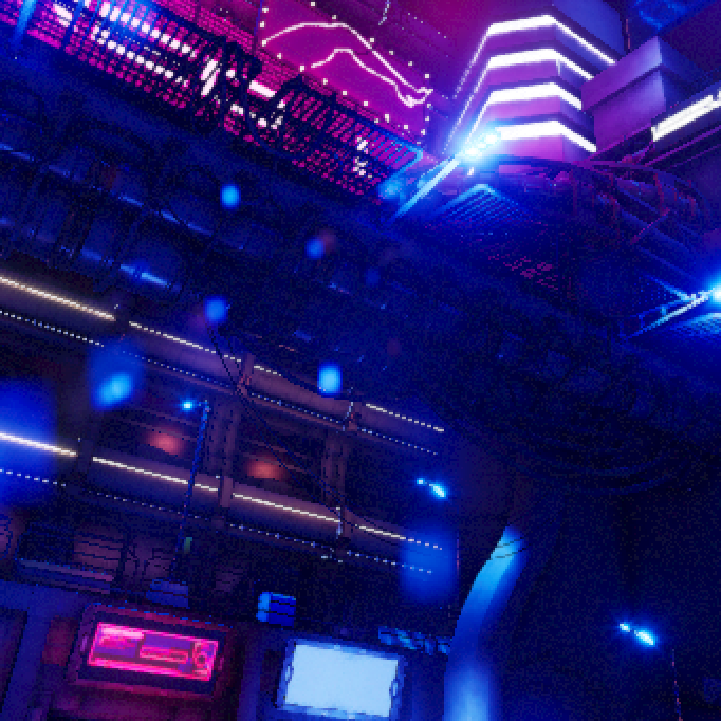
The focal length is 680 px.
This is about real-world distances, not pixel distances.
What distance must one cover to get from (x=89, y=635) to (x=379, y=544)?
13.7 metres

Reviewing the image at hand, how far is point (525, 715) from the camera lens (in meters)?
19.9

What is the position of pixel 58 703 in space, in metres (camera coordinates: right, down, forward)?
(-6.60, 7.27, 14.87)

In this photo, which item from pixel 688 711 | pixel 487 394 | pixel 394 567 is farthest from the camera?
pixel 394 567

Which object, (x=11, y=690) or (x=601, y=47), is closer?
(x=11, y=690)

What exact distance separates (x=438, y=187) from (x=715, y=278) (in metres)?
10.1

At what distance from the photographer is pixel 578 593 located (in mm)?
22430

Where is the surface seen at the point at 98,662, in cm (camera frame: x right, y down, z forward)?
(-576, 642, 1492)

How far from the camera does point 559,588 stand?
865 inches

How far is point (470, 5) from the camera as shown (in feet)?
127

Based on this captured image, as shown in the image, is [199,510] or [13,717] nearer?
[13,717]

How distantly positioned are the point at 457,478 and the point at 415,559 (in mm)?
3580

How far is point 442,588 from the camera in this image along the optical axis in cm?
2799

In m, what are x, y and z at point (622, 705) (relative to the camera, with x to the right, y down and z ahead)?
(7.32, 9.73, 22.29)

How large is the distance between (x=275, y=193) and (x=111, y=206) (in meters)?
3.33

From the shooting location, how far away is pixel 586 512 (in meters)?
23.7

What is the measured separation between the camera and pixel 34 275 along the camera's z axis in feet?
71.5

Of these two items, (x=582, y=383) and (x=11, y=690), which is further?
(x=582, y=383)

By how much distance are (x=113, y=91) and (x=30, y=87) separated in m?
1.42

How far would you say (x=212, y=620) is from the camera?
1682 cm

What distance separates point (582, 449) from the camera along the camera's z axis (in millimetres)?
19577

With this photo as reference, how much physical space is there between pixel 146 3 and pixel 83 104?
2.55 metres

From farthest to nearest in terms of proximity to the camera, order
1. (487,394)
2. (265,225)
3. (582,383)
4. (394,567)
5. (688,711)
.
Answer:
(394,567), (688,711), (582,383), (487,394), (265,225)
